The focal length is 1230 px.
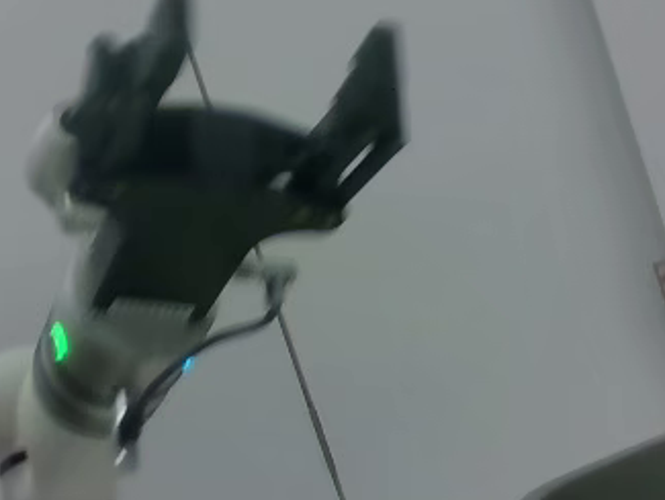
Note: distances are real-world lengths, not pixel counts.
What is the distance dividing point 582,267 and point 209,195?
1.555 ft

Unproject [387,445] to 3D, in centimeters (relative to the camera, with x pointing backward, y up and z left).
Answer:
(-83.3, -13.2, -3.7)

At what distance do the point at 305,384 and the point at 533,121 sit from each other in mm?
232

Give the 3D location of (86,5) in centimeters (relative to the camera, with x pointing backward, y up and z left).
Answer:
(-78.0, 15.4, 15.4)

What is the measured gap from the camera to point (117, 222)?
0.440m

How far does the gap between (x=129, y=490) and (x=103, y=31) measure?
0.295m

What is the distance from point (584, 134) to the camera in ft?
2.794

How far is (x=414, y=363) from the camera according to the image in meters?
0.836

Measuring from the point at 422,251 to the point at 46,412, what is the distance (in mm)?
357

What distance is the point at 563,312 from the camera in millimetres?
854

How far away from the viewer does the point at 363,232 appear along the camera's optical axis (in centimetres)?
82.6

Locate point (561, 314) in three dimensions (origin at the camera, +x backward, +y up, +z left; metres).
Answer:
(-0.854, -0.044, -0.155)

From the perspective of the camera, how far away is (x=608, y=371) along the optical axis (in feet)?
2.825

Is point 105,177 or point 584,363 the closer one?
point 105,177

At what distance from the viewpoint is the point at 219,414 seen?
81.0 cm

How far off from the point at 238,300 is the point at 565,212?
9.07 inches

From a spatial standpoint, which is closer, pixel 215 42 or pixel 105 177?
pixel 105 177

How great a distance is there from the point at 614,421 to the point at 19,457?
45.3cm

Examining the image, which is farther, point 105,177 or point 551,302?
point 551,302

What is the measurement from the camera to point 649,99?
82.0 cm

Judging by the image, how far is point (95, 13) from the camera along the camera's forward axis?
781mm
